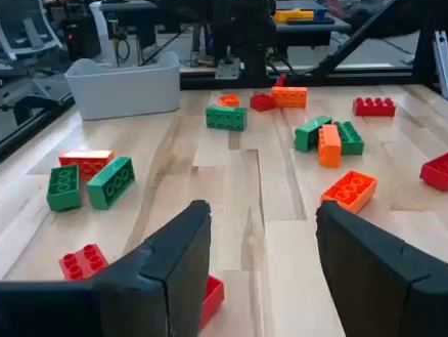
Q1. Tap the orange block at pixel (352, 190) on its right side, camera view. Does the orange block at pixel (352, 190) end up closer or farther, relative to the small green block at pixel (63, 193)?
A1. closer

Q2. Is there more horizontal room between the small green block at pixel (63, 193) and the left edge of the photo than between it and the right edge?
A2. no

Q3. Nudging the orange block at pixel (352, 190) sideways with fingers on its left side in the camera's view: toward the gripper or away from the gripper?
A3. away from the gripper

